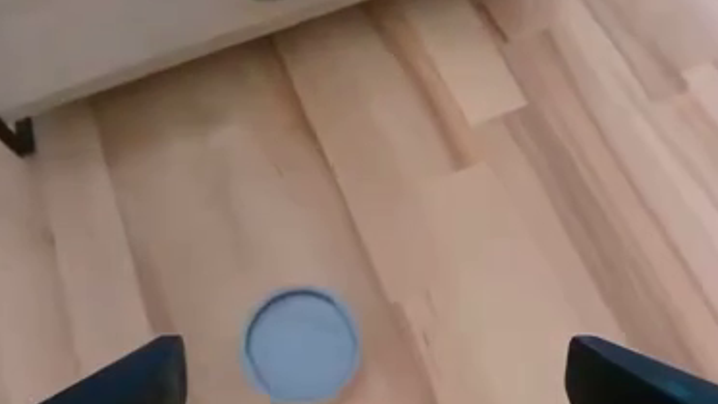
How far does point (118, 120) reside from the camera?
432 mm

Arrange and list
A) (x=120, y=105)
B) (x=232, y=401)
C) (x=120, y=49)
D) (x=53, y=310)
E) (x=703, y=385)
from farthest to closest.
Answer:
(x=120, y=105), (x=120, y=49), (x=53, y=310), (x=232, y=401), (x=703, y=385)

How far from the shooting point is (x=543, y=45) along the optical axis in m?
0.44

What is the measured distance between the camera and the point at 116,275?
0.38 metres

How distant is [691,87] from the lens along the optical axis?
415 millimetres

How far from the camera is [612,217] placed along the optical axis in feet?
1.24

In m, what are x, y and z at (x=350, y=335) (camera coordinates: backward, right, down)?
(-0.325, -0.005, 0.070)

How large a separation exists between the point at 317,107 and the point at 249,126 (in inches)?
1.85

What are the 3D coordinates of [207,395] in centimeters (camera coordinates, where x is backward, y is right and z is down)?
(-34.3, -8.6, 10.9)

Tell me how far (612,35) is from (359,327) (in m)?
0.26

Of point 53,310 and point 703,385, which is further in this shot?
point 53,310

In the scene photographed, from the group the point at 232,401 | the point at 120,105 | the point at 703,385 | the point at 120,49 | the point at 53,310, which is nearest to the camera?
the point at 703,385

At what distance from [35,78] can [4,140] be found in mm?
48

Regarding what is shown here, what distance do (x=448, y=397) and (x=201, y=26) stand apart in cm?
27.2

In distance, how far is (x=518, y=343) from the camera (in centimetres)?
34.6

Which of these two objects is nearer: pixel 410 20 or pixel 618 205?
pixel 618 205

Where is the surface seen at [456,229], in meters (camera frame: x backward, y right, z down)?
(-0.379, 0.058, 0.017)

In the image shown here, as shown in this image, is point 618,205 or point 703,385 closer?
point 703,385

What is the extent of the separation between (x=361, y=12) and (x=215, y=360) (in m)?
0.26

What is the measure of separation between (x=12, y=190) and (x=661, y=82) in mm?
434

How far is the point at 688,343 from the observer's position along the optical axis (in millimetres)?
341

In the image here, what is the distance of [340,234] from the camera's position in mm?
382

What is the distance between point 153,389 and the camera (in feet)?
0.28
